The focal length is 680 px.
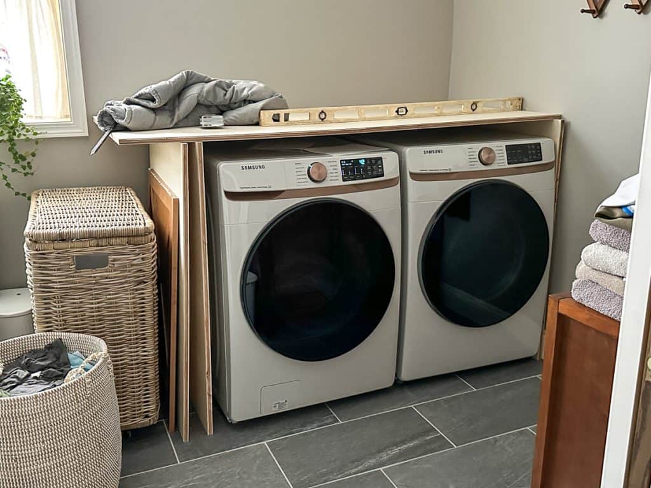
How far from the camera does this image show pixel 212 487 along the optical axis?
1839 millimetres

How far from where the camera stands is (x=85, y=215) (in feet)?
6.55

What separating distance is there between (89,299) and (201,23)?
115 centimetres

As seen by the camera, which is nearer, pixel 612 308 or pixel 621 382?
pixel 621 382

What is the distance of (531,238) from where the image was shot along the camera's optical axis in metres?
2.36

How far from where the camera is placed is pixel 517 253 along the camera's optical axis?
2.36 m

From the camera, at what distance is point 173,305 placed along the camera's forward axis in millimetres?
2033

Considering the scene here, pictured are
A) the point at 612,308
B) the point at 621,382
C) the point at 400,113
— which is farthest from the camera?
the point at 400,113

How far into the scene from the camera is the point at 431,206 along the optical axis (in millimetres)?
2197

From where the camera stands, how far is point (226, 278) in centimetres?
197

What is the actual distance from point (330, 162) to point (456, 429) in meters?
0.92

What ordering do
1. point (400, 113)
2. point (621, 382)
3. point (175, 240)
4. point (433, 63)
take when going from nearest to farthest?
point (621, 382)
point (175, 240)
point (400, 113)
point (433, 63)

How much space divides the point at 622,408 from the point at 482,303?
134 cm

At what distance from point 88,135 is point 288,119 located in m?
0.76

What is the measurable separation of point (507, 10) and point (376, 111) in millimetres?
723

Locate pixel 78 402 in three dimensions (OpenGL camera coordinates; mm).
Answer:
(-600, -385, -1648)

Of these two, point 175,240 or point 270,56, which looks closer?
point 175,240

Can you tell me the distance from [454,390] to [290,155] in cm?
100

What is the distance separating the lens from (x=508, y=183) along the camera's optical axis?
2.28 m

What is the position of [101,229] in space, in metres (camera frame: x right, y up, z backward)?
(-0.62, 0.04, -1.87)

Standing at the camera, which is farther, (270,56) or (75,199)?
(270,56)

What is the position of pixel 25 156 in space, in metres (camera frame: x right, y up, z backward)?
(-1.02, 0.30, -2.31)

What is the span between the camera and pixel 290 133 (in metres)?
1.99
